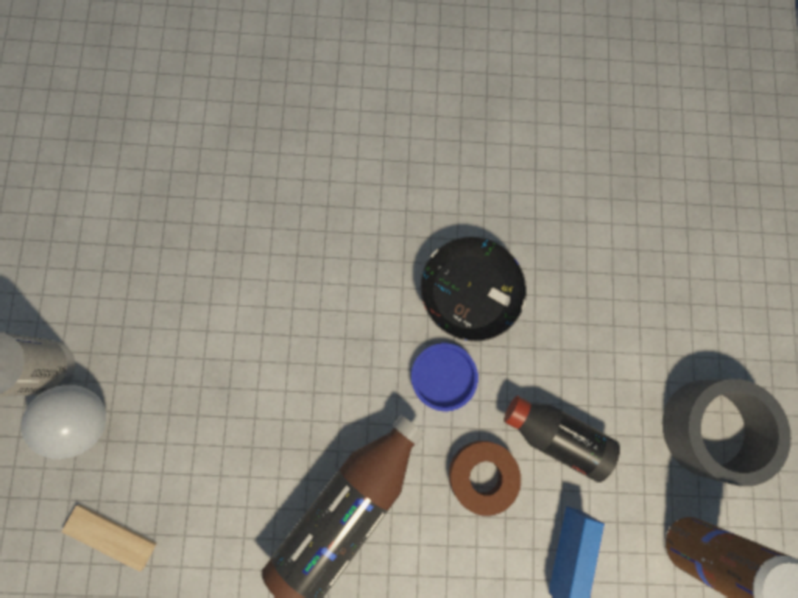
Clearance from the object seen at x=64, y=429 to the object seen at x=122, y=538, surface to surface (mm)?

51

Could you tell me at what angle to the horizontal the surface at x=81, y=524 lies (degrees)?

0

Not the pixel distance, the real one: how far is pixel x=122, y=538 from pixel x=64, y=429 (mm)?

123

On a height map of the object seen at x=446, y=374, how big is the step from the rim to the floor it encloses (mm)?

10

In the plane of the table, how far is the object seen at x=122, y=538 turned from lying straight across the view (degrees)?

26

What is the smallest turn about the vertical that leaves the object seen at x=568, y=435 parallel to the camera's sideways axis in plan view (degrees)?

28

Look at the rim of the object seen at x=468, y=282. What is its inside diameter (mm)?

106

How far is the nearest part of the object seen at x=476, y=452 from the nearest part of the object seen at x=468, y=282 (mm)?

99

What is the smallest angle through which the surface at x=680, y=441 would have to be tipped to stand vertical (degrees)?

0

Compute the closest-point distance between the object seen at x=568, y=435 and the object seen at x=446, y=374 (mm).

37

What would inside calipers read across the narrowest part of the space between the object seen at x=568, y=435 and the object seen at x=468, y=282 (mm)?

61

